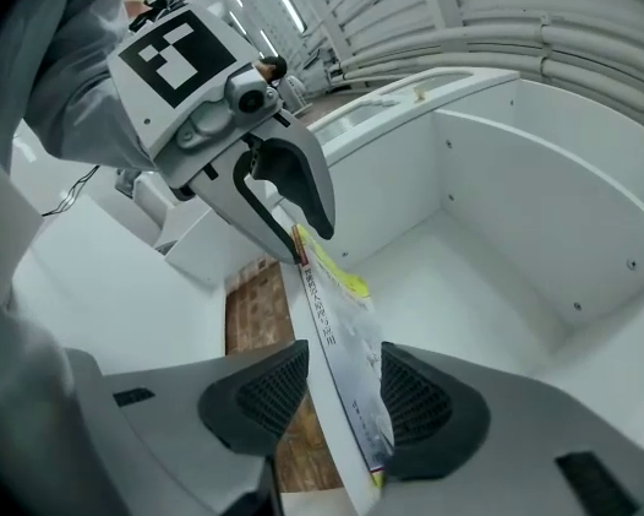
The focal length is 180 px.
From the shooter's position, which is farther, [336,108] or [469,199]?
[336,108]

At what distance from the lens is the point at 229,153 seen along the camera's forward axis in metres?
0.115

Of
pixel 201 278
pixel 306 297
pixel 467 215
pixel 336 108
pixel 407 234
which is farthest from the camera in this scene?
pixel 336 108

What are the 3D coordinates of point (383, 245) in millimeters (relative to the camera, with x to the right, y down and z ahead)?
(152, -30, 435)

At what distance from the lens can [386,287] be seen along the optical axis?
0.378 m

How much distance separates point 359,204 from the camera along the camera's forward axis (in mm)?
335

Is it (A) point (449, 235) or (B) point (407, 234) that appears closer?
(A) point (449, 235)

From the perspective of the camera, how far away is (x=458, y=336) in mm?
252

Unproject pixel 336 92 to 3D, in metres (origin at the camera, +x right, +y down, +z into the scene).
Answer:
(0.163, -2.859, 2.509)

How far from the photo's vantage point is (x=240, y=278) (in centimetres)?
77.3

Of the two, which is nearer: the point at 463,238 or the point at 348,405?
the point at 348,405

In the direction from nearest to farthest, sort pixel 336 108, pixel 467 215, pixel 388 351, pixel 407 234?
pixel 388 351 → pixel 467 215 → pixel 407 234 → pixel 336 108

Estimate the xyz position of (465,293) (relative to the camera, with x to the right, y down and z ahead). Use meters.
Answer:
(0.262, 0.069, 0.277)

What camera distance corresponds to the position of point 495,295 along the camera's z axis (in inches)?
9.55

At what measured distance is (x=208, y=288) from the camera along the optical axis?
0.689 meters

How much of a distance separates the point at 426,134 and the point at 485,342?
0.381 m

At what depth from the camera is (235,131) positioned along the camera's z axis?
111mm

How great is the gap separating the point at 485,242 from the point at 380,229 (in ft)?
0.760

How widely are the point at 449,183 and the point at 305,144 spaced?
332 mm

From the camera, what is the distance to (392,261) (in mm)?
401

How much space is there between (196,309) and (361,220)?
0.622 metres

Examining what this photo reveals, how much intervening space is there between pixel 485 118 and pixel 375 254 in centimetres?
41.7

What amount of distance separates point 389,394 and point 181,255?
75.2 cm
